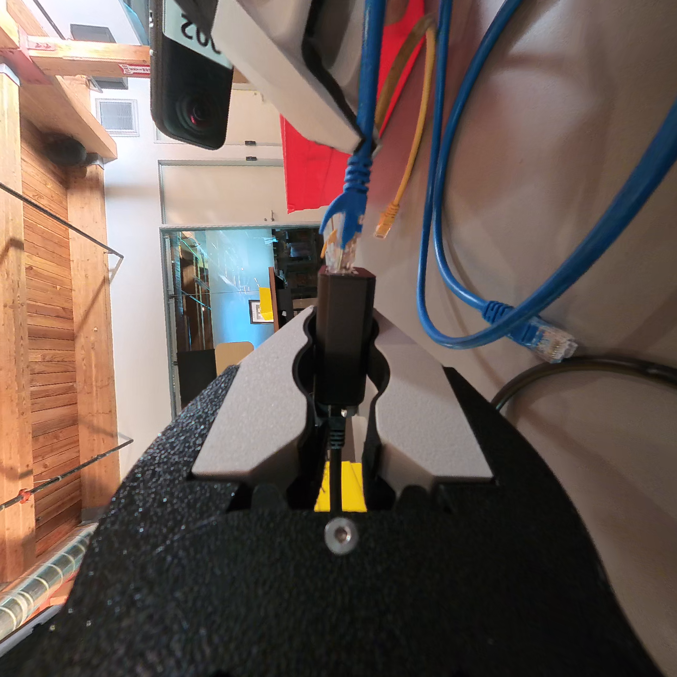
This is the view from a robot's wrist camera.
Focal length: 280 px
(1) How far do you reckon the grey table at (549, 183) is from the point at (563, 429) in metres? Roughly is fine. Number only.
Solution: 0.11
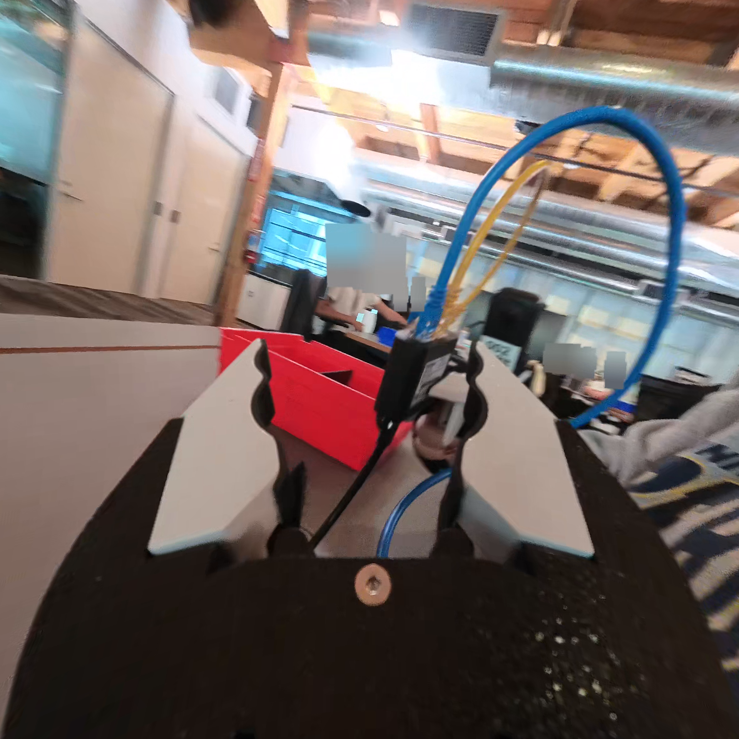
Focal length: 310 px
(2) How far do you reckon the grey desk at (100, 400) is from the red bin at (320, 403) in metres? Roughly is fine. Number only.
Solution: 0.26
